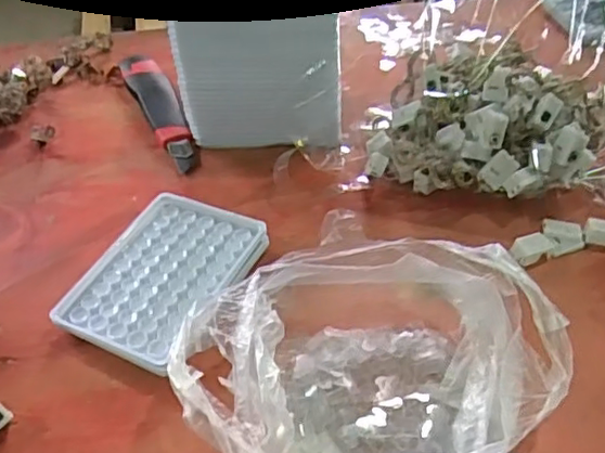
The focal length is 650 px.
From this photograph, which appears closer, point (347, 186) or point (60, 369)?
point (60, 369)

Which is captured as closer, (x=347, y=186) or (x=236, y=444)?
(x=236, y=444)

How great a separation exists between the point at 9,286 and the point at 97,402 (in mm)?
126

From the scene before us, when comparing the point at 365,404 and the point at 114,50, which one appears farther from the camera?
the point at 114,50

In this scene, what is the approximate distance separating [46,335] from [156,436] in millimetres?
113

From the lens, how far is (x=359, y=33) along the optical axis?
0.709m

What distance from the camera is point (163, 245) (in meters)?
0.462

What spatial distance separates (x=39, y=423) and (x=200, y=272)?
0.134 metres

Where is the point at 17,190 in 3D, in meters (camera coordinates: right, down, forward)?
(-0.234, -0.030, 0.530)

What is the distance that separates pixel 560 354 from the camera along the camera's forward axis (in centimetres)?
36.4

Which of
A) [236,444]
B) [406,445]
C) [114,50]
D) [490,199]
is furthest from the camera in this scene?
[114,50]

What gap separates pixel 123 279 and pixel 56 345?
2.36 inches

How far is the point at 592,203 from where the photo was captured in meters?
0.496

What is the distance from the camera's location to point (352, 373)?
39.9cm

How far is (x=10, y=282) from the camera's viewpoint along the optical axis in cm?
46.4

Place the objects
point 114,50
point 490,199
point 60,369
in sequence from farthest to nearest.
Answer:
point 114,50 > point 490,199 > point 60,369

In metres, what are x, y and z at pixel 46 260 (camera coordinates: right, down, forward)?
(-0.191, 0.025, 0.482)

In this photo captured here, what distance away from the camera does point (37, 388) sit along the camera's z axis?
404mm

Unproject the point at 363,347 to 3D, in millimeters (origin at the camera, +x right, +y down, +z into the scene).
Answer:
(39, 77, 413)

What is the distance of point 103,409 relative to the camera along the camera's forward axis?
0.389 metres

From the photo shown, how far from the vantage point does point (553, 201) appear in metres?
0.507

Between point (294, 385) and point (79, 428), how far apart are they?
0.422 ft

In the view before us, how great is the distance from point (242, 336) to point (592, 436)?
0.209 m
